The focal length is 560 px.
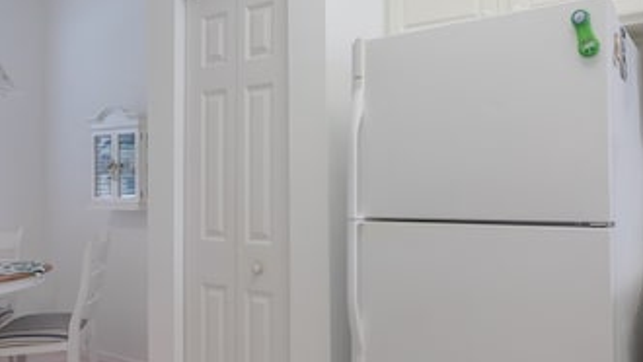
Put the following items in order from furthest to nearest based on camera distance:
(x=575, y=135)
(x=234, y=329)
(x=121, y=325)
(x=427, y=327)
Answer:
(x=121, y=325) → (x=234, y=329) → (x=427, y=327) → (x=575, y=135)

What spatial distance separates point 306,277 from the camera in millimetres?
1950

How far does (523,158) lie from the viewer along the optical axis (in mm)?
1372

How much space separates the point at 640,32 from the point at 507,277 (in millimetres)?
1040

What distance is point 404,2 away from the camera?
6.98ft

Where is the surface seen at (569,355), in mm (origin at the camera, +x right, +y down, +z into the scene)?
(610, 428, 1290)

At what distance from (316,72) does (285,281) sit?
2.46 ft

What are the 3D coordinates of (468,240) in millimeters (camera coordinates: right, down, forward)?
(398, 159, 1451)

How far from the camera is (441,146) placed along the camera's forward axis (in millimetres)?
1511

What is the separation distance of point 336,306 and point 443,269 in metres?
0.53

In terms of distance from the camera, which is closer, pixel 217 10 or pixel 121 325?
pixel 217 10

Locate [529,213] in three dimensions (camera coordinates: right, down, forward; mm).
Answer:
(530, 82, 1357)

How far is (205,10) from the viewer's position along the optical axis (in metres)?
2.35

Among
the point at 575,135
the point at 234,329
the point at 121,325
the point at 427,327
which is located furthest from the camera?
the point at 121,325

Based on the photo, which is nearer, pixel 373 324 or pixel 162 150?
pixel 373 324

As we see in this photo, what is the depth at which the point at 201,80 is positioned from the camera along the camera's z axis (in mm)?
2341

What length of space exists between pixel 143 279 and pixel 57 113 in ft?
4.83

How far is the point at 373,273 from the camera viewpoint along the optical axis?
164 cm

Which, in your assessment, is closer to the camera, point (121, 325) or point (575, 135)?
point (575, 135)

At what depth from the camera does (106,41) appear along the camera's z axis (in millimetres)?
4066

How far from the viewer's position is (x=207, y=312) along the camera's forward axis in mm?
2295

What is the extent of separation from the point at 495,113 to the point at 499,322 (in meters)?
0.55

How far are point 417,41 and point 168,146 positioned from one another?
1.24 meters
